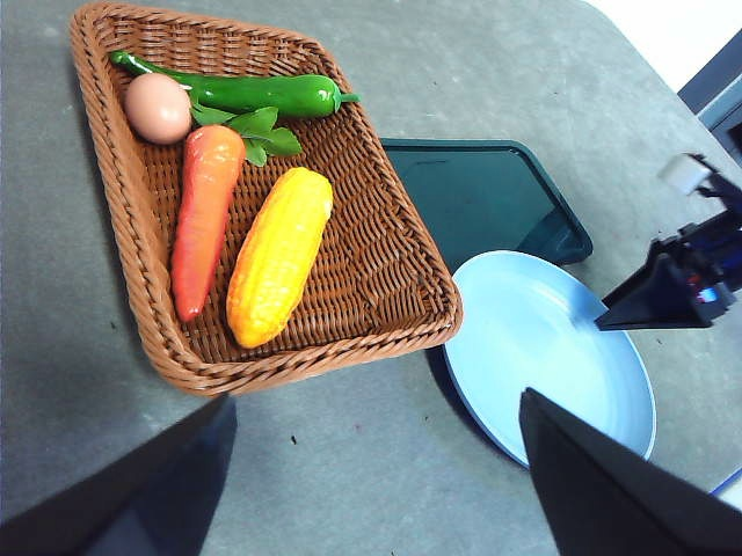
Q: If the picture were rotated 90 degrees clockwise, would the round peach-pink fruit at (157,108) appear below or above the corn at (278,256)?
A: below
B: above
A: B
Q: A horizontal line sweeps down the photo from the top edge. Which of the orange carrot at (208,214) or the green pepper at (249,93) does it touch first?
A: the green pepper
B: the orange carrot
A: A
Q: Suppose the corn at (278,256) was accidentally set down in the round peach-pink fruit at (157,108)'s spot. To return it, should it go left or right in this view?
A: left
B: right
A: B
